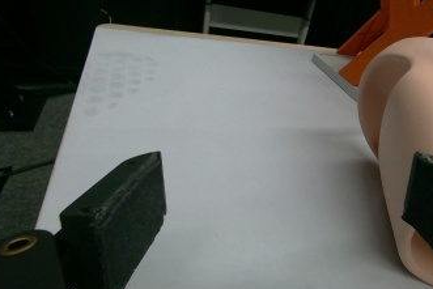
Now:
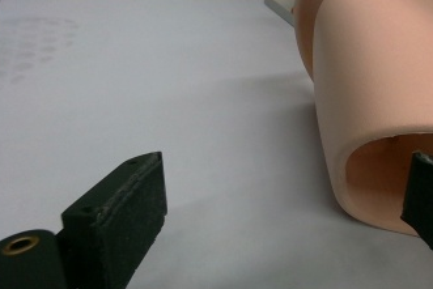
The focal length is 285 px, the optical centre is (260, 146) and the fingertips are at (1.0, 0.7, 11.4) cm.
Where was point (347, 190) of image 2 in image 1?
[412, 247]
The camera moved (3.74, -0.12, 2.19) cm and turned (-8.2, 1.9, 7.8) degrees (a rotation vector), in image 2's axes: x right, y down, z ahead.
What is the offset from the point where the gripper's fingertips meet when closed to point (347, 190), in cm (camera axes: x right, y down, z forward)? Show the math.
In image 1: (412, 247)
Lens distortion: small
Corrected for the turn = (412, 247) rotated by (8.2, -1.9, -7.8) degrees = (404, 182)
Disparity in x = 404 − 347 = 57 px
Pixels from centre = 404 − 260 = 144 px
Depth = (focal length × move right − pixels from centre × move ahead) / disparity = (285 × 3.74 − 144 × 2.19) / 57 = (1065.9 − 315.36) / 57 = 750.54 / 57 = 13.2 cm
Right of the camera = (x − centre x) × depth / focal length = (347 − 260) × 13.2 / 285 = 4.0 cm
Down from the camera = (y − centre y) × depth / focal length = (190 − 146) × 13.2 / 285 = 2.0 cm
From the fingertips = (right, down, depth) − fingertips = (4.0, 2.0, 13.2) − (1.0, 0.7, 11.4) = (3.0, 1.3, 1.8) cm
Is that point where the fingertips would close? maybe
